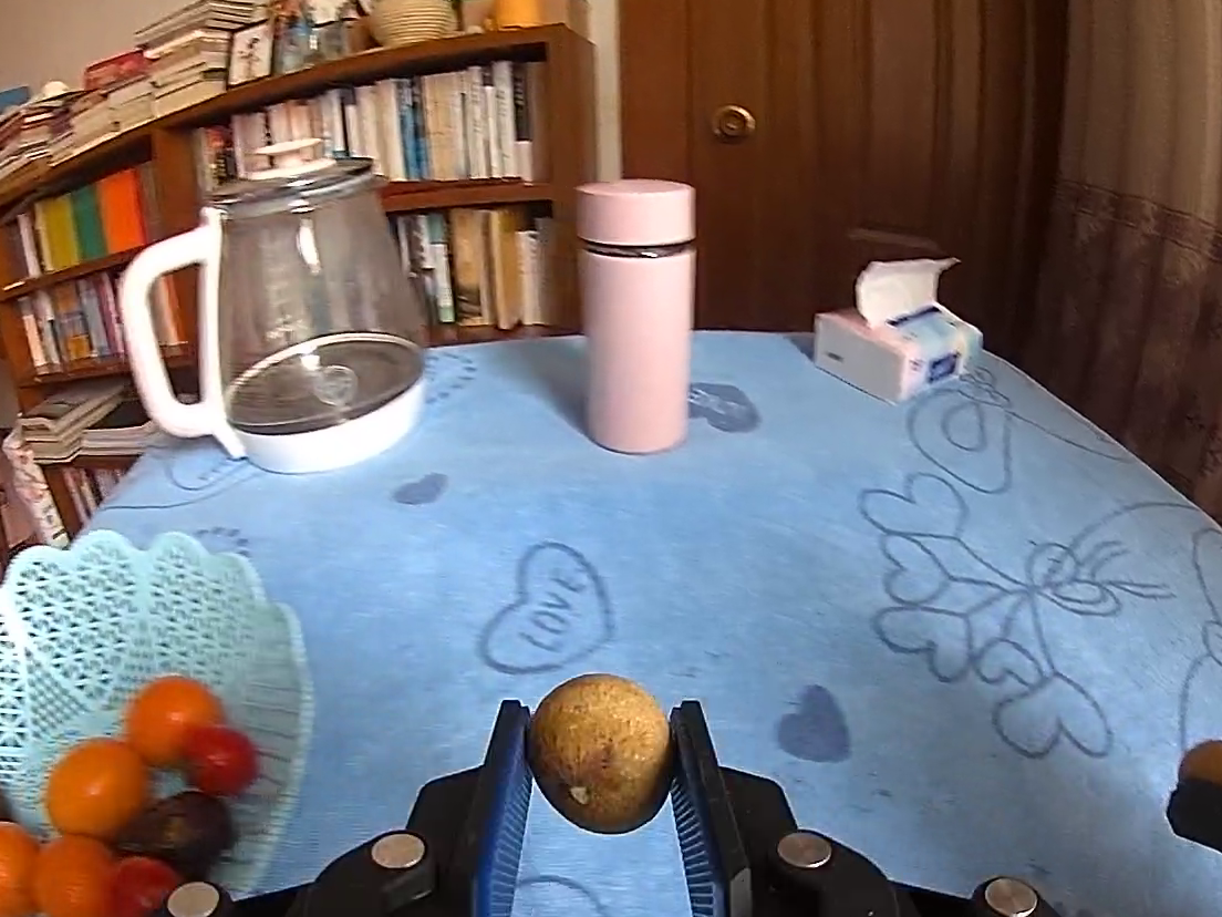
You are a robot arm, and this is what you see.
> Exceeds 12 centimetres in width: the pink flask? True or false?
False.
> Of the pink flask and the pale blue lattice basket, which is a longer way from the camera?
The pink flask.
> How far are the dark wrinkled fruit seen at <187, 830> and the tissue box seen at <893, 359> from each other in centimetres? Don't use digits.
Fifty-one centimetres.
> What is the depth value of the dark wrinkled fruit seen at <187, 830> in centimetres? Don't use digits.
Seventeen centimetres.
